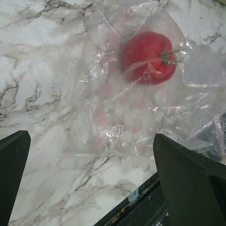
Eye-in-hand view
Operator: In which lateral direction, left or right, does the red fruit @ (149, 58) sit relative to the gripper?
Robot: right
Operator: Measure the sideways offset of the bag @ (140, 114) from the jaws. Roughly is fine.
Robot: right by 8 cm
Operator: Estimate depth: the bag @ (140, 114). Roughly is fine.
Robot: ~37 cm
